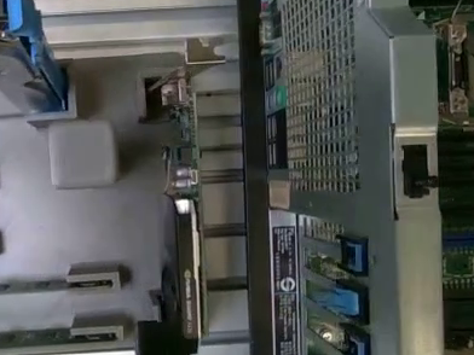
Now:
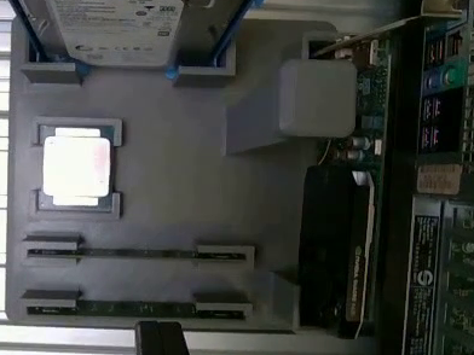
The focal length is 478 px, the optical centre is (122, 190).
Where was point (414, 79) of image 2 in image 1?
[259, 99]
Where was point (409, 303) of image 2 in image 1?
[275, 309]
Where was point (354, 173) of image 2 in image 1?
[179, 202]
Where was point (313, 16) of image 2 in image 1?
[165, 47]
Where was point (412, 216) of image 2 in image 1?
[270, 228]
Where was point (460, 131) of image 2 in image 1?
[286, 149]
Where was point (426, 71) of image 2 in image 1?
[266, 92]
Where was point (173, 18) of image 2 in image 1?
out of view
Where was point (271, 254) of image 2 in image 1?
[143, 275]
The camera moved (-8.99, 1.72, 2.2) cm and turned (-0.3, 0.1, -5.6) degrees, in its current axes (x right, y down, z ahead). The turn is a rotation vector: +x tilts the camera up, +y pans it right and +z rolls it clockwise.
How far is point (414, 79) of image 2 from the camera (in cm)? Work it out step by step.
In image 1: (259, 99)
Lens distortion: small
Without the rotation = (259, 99) rotated by (0.3, -0.1, 5.6) degrees = (267, 110)
Parallax in x = 267 - 414 = -147 px
Pixels from centre = 267 - 122 = 145 px
Depth = (focal length * move right - pixels from centre * move ahead) / parallax = (478 * (-8.99) - 145 * 2.2) / (-147) = (-4297.22 - 319) / (-147) = -4616.22 / (-147) = 31.4 cm
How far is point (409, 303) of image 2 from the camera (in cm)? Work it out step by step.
In image 1: (275, 309)
Lens distortion: small
Without the rotation = (275, 309) rotated by (0.3, -0.1, 5.6) degrees = (262, 321)
Parallax in x = 262 - 409 = -147 px
Pixels from centre = 262 - 122 = 140 px
Depth = (focal length * move right - pixels from centre * move ahead) / parallax = (478 * (-8.99) - 140 * 2.2) / (-147) = (-4297.22 - 308) / (-147) = -4605.22 / (-147) = 31.3 cm
